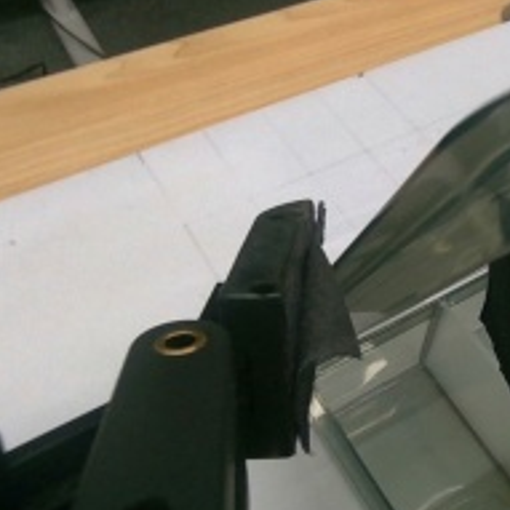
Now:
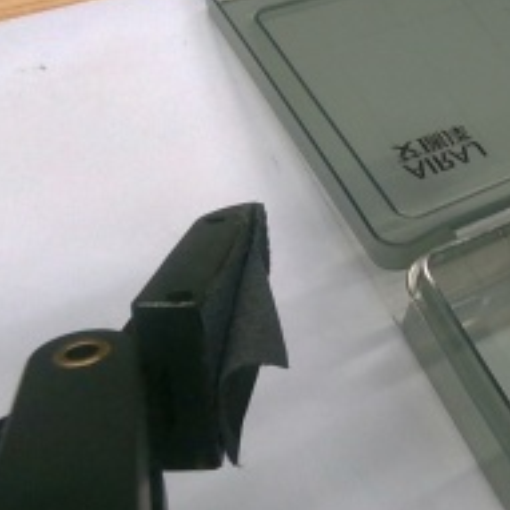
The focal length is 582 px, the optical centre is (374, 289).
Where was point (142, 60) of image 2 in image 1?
[95, 226]
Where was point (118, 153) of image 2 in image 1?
[74, 307]
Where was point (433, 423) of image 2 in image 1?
out of view
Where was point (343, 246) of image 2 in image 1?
hidden
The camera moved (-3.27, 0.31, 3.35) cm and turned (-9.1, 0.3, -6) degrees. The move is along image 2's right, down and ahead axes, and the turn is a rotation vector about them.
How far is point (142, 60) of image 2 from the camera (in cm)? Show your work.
In image 1: (95, 226)
Lens distortion: small
With the camera's turn undone = (95, 226) rotated by (9.1, -0.3, 6) degrees = (95, 99)
Shift in x = 95 − 142 = -47 px
Pixels from centre = 95 − 374 = -279 px
Depth = (focal length × move right − pixels from centre × move ahead) / shift = (582 × (-3.27) − (-279) × 3.35) / (-47) = (-1903.14 − (-934.65)) / (-47) = -968.49 / (-47) = 20.6 cm
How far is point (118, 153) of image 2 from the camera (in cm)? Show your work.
In image 1: (74, 307)
Lens distortion: small
With the camera's turn undone = (74, 307) rotated by (9.1, -0.3, 6) degrees = (71, 182)
Shift in x = 71 − 118 = -47 px
Pixels from centre = 71 − 374 = -303 px
Depth = (focal length × move right − pixels from centre × move ahead) / shift = (582 × (-3.27) − (-303) × 3.35) / (-47) = (-1903.14 − (-1015.05)) / (-47) = -888.09 / (-47) = 18.9 cm
